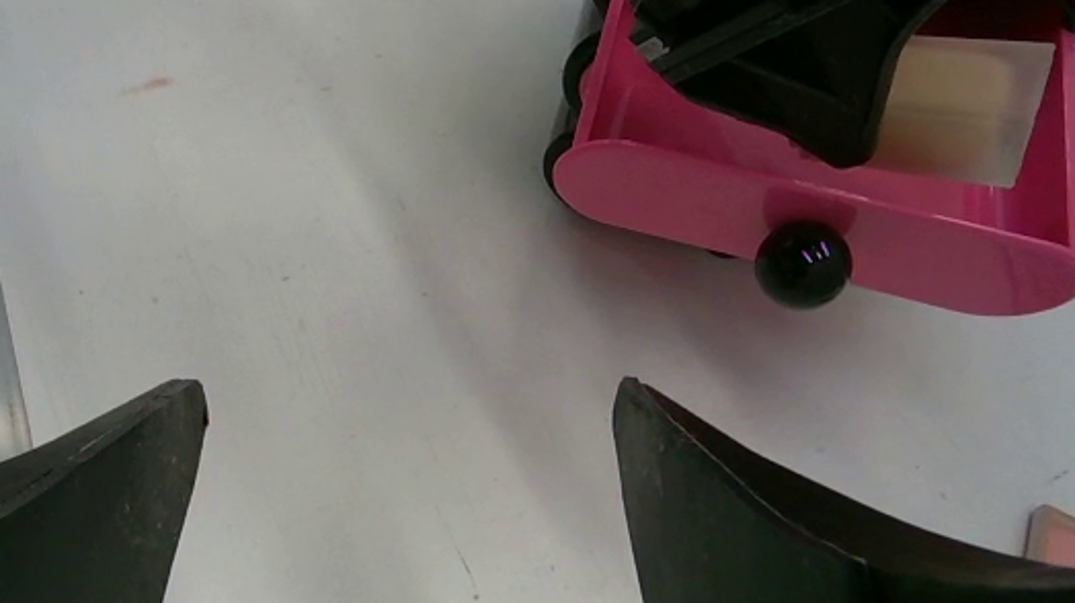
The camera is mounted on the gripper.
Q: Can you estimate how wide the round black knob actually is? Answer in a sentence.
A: It measures about 2.9 cm.
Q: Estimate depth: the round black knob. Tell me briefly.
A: Estimated at 26.0 cm.
